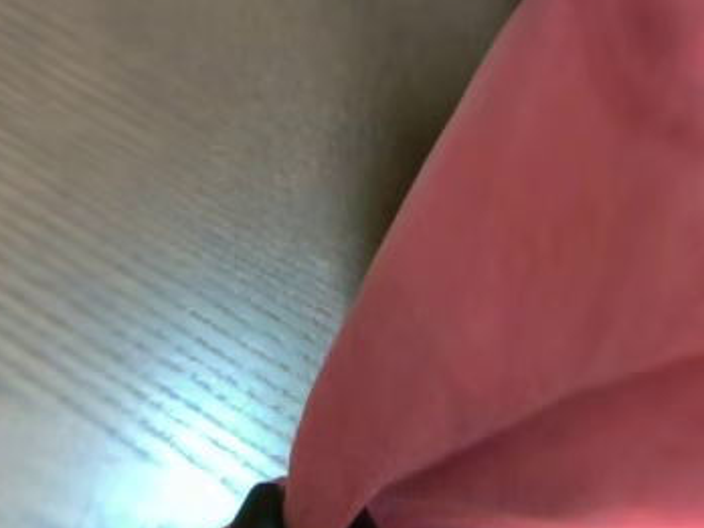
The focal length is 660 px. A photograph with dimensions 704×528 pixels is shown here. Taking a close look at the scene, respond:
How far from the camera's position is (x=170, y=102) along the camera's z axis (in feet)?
0.66

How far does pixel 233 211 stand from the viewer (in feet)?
0.67

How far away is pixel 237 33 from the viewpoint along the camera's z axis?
0.20 metres

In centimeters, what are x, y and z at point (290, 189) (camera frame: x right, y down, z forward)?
(-1.9, -2.3, 20.3)

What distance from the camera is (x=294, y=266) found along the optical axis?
20.4 cm

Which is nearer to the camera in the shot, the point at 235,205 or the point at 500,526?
the point at 500,526

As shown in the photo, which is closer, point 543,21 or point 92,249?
point 543,21

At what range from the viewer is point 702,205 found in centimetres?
17.8

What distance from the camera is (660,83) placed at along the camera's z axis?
179mm

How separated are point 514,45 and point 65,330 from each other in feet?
0.52

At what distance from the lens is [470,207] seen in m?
0.18

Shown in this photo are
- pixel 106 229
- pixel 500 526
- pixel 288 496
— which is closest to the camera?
pixel 288 496

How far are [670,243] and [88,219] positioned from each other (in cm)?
16.9

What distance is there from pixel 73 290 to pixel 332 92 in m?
0.10

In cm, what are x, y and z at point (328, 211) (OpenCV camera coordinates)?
(-0.8, -1.6, 20.3)

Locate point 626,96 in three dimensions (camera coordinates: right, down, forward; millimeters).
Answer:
(72, -44, 179)

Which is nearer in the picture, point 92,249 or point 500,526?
point 500,526

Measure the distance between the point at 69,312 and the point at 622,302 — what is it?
16.3 cm

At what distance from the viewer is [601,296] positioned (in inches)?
6.96

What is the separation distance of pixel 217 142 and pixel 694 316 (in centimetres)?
14.3

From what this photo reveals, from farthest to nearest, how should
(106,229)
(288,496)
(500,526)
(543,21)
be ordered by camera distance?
(106,229), (543,21), (500,526), (288,496)

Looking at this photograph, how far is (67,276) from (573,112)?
15.7 cm

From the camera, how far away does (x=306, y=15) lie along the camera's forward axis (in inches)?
7.91
